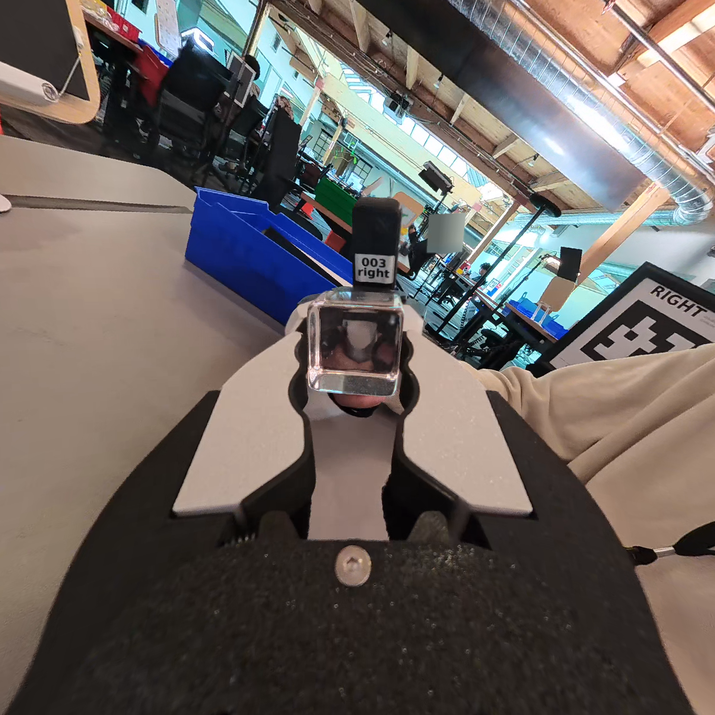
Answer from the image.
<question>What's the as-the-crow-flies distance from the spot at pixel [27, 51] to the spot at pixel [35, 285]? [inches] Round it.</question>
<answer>8 inches</answer>
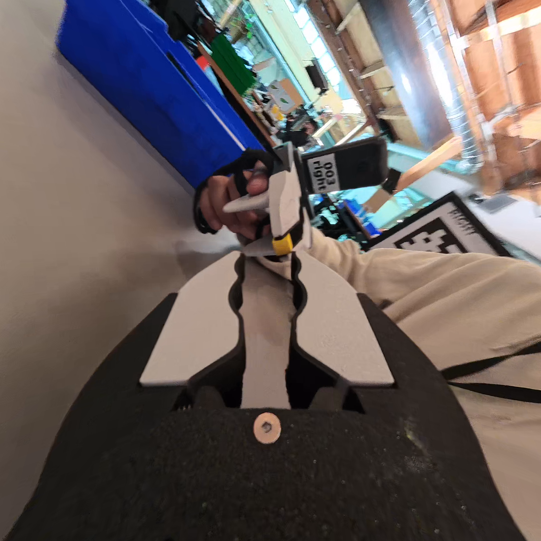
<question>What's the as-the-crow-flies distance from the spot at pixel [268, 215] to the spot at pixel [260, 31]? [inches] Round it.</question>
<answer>275 inches</answer>
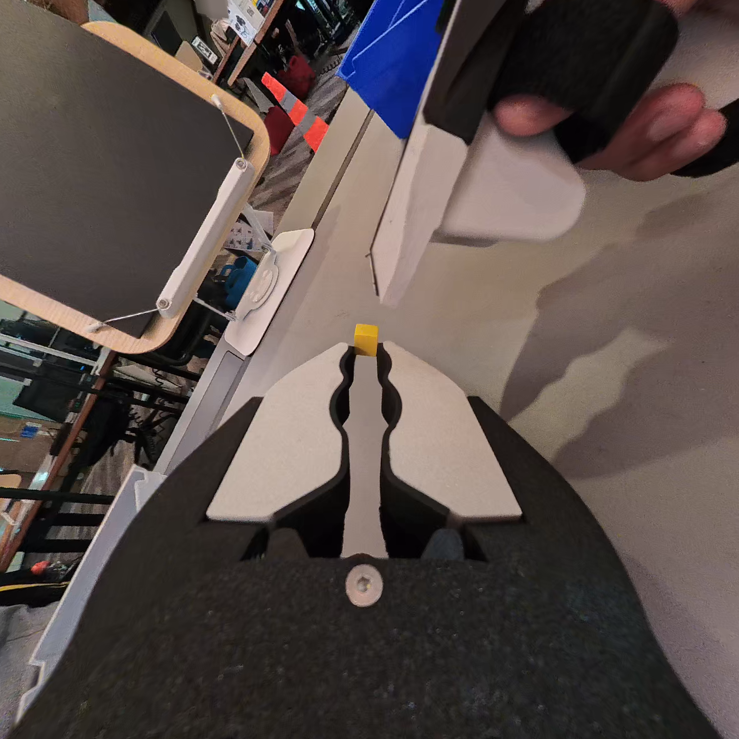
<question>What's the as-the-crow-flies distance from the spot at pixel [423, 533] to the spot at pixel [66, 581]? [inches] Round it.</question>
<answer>59 inches</answer>
